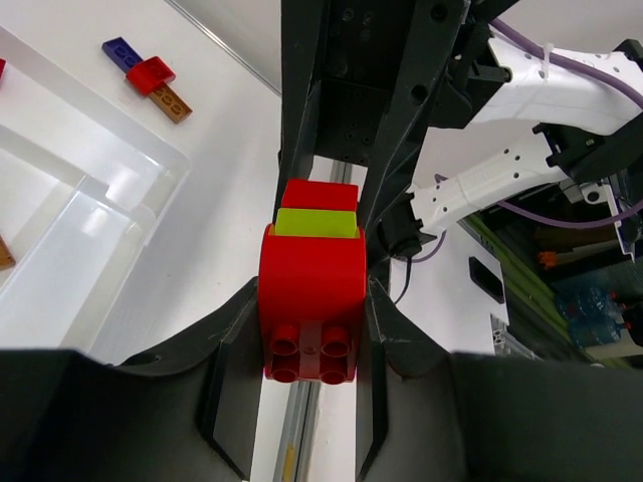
How much distance separates the camera from pixel (392,189)? Report lengths in cm. Number only.
Answer: 22.4
What's the depth of pixel (108,240) in this frame? Report lengths in cm. Number only.
Answer: 41.2
Please tell me the depth of pixel (276,16) as seen from the camera. Report lengths in cm. Number only.
Answer: 67.3
State how much farther from the camera pixel (524,108) is than pixel (433,346). Report lengths in cm. Number only.
Answer: 26.3
